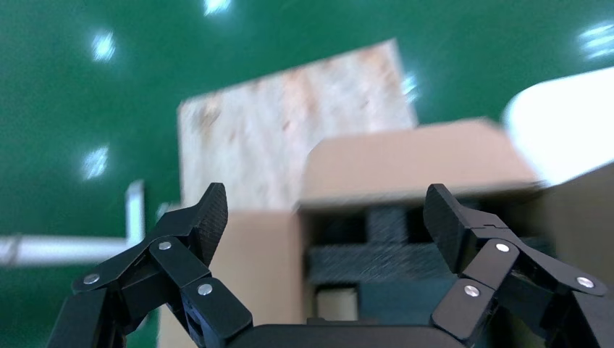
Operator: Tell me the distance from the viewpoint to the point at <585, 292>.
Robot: 8.8cm
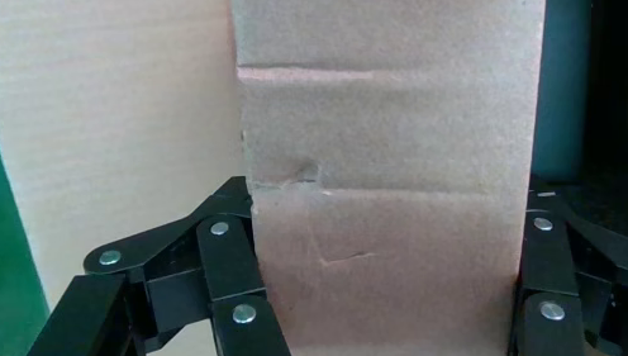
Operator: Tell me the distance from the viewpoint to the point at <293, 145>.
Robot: 10.9cm
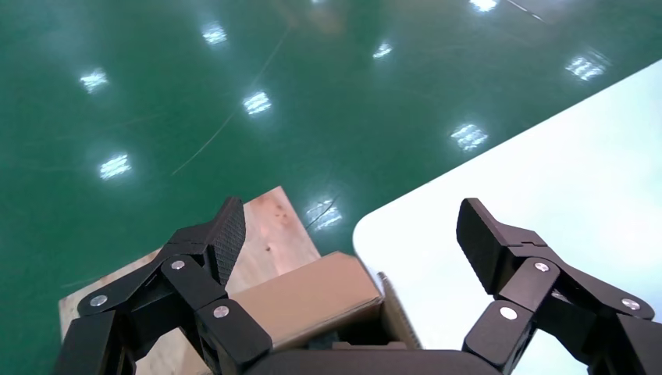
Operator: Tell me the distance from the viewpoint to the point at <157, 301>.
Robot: 9.7cm
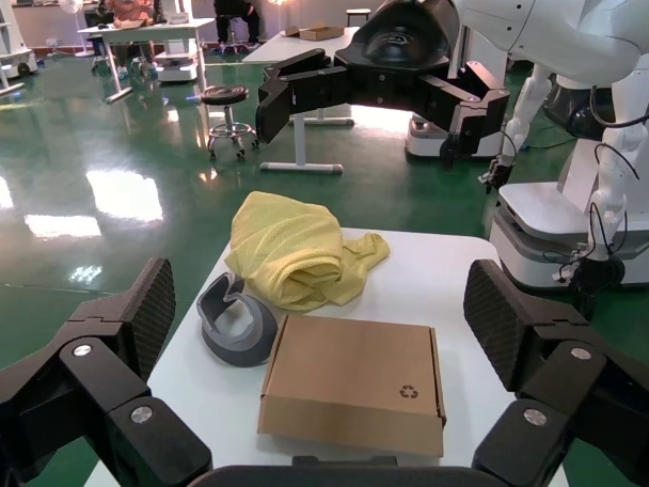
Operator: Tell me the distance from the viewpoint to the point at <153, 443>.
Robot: 7.8cm
